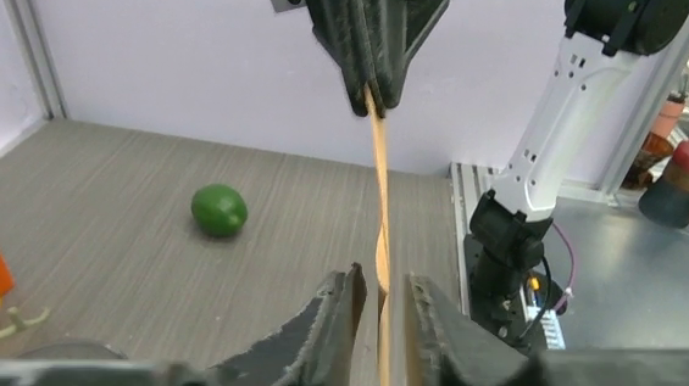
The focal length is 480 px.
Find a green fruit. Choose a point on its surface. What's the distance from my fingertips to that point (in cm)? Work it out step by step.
Where the fingertips would meet: at (380, 283), depth ≈ 14.9 cm
Green fruit: at (217, 207), depth ≈ 62.4 cm
Ahead = object depth - fingertip depth = 62.4 - 14.9 = 47.5 cm
Right of the fingertips ≈ -22.3 cm
Down from the fingertips ≈ -4.1 cm
Total distance = √(ahead² + right² + down²) = √(47.5² + (-22.3)² + (-4.1)²) = 52.6 cm
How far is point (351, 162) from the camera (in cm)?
88.1
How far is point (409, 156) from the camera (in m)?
0.89
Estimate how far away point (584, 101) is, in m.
0.46
